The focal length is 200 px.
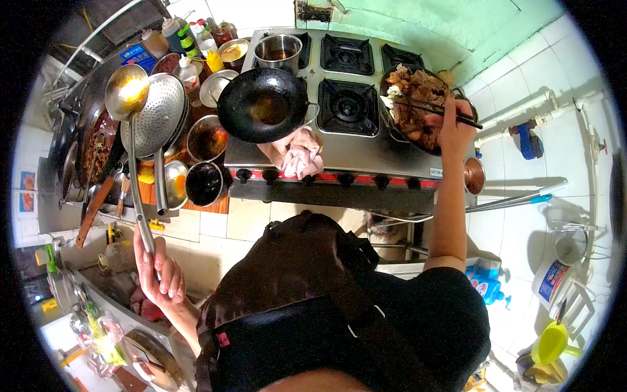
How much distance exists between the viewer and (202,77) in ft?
2.110

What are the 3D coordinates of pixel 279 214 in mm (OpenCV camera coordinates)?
(-285, 114, 1401)

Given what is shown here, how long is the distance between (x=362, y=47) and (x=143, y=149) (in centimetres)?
80.2

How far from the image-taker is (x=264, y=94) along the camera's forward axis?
469mm

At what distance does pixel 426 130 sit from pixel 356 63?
0.323 metres

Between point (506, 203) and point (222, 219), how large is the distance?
174.2 centimetres

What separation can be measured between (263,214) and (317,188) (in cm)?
86.5

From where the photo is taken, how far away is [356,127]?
1.725ft

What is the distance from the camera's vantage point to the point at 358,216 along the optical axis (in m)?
1.390

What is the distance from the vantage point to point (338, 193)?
600mm

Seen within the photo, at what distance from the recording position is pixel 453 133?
26.3 cm

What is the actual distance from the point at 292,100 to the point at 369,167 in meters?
0.283

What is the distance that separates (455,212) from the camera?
30.4cm

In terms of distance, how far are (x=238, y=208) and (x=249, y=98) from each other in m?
1.034

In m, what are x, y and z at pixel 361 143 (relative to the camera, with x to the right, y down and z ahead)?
(0.118, -0.155, 0.536)

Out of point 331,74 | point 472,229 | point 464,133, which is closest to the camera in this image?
point 464,133

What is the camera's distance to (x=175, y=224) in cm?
130.2

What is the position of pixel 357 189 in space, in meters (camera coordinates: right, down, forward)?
(0.113, -0.027, 0.589)

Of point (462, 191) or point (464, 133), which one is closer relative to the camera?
point (464, 133)

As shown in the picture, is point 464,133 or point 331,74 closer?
point 464,133

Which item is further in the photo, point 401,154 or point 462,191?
point 401,154

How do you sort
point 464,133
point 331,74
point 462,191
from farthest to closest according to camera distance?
1. point 331,74
2. point 462,191
3. point 464,133

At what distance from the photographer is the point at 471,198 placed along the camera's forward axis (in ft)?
2.234
